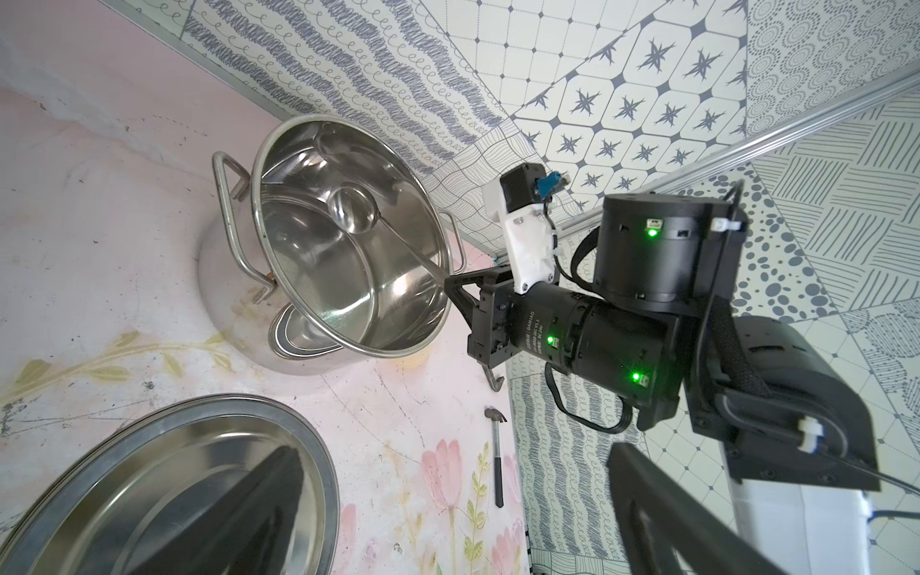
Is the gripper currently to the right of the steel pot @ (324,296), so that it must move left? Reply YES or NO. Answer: YES
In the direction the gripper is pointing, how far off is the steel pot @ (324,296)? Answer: About 35 cm
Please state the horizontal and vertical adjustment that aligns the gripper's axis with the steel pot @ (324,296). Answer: Left by 19 cm / down by 15 cm
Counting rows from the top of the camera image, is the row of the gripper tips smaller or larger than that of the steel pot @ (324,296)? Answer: Larger
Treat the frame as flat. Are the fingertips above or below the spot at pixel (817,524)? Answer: Above
